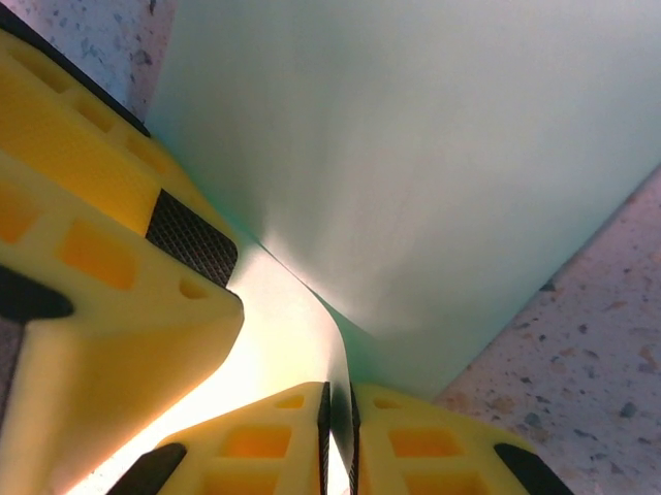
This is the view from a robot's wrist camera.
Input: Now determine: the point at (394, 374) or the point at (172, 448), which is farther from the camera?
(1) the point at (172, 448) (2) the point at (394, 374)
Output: (2) the point at (394, 374)
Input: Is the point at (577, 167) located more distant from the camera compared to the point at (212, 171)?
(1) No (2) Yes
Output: (1) No
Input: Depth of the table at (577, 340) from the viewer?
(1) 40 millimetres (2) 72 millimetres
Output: (2) 72 millimetres
